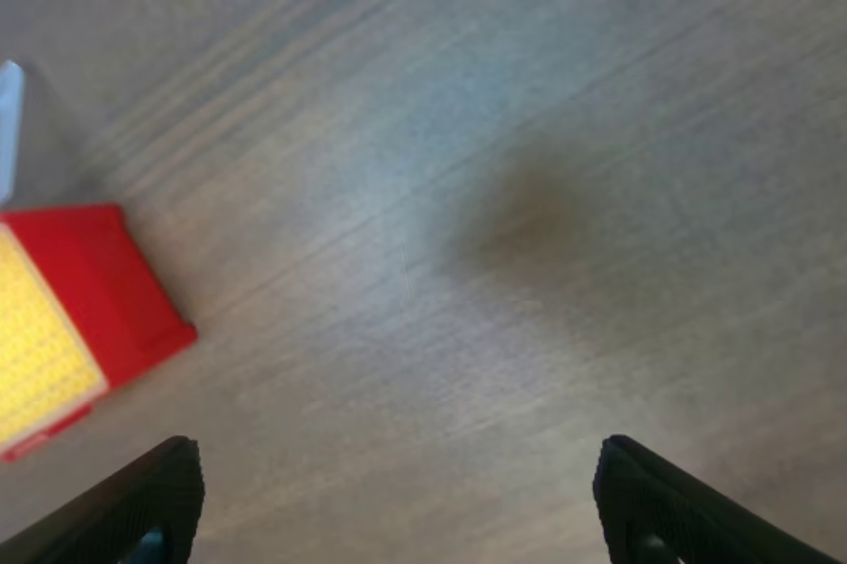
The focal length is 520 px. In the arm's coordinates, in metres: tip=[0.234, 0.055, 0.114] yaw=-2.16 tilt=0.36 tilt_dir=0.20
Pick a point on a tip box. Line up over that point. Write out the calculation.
Tip box: at (18, 339)
Where the gripper would land: (480, 295)
Error right in the picture ≈ -0.187 m
Error up in the picture ≈ -0.021 m
Picture right, in the arm's axes = (cos(yaw), sin(yaw)) = (cos(-2.16), sin(-2.16)) = (-0.556, -0.831)
Picture up, in the arm's axes = (-sin(yaw), cos(yaw)) = (0.831, -0.556)
Move = error right × picture right + error up × picture up = -0.187 × (-0.556, -0.831) + (-0.021) × (0.831, -0.556) = (0.087, 0.167) m
New position = tip + move = (0.234, 0.055) + (0.087, 0.167) = (0.321, 0.222) m
Distance to move = √(0.087² + 0.167²) = 0.188 m
Lined up before moving (within 0.02 m)? 0.188 ≥ 0.02, so no
